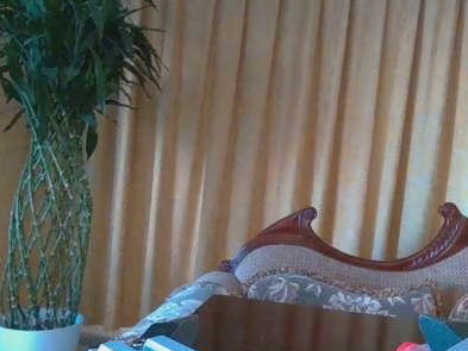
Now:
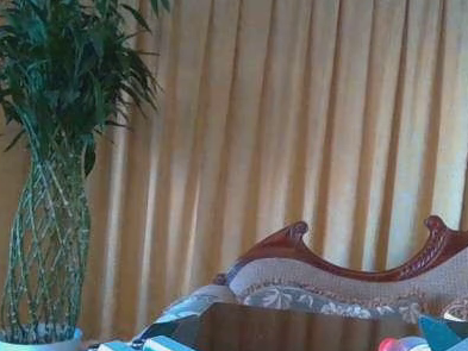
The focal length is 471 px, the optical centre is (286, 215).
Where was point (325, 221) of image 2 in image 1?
[335, 207]
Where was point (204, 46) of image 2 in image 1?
[211, 24]
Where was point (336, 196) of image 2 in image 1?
[346, 181]
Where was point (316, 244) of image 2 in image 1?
[325, 231]
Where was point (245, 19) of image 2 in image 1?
out of view
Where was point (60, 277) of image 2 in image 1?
[61, 262]
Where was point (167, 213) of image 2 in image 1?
[172, 197]
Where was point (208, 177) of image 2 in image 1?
[215, 160]
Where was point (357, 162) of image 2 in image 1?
[369, 146]
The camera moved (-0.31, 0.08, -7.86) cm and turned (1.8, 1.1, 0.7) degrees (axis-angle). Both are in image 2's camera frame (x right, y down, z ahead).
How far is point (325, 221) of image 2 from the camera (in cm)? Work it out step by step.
Same point in image 1: (335, 207)
Lens distortion: small
With the camera's turn undone = (335, 207) rotated by (-1.8, -1.1, -0.7) degrees = (326, 221)
Parallax in x = 326 - 325 = 1 px, too small to triangulate
Depth: about 253.9 cm
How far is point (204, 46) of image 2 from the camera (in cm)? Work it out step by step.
Same point in image 1: (211, 24)
Lens distortion: small
With the camera's turn undone = (211, 24) rotated by (-1.8, -1.1, -0.7) degrees = (200, 41)
Parallax in y = 41 - 46 = -5 px, too small to triangulate
Depth: about 253.2 cm
